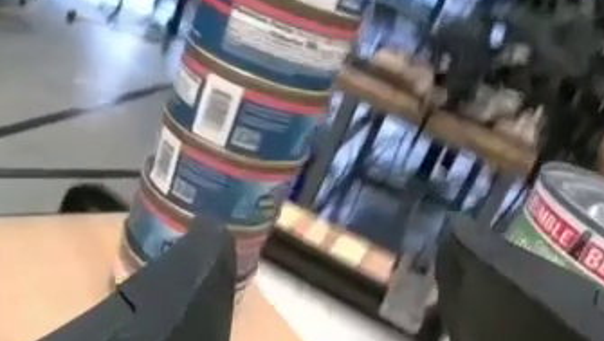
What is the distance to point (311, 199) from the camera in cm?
203.9

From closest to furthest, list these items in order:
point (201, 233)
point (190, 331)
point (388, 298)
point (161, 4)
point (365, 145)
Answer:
point (190, 331) → point (201, 233) → point (388, 298) → point (365, 145) → point (161, 4)

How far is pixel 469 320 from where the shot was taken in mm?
91

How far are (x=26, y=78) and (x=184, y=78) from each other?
9.234ft

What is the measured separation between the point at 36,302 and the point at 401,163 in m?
2.667

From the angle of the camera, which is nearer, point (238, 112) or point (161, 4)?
point (238, 112)

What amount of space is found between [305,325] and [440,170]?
7.662 feet

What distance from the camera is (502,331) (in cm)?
8.1

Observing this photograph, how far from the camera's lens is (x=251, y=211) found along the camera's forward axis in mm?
307

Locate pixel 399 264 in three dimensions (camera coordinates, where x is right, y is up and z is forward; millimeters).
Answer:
(132, -127, 811)

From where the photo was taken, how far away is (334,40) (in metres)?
0.279

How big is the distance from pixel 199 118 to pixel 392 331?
489 millimetres

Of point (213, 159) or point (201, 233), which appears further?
point (213, 159)

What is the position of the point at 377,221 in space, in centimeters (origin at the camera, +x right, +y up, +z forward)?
(30.9, -20.6, 243.0)

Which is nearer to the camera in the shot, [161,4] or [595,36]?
[595,36]

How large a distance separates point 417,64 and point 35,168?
1489 mm

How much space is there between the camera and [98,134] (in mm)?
2542

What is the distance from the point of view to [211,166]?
28.9cm

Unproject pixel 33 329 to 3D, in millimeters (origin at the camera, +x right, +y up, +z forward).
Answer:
(-143, -84, 307)

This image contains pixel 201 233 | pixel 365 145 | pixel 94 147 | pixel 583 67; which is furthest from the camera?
pixel 365 145

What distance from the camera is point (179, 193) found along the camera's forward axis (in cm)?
29.8

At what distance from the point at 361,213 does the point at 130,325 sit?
2.411 meters

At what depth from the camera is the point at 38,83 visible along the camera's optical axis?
2.773 meters
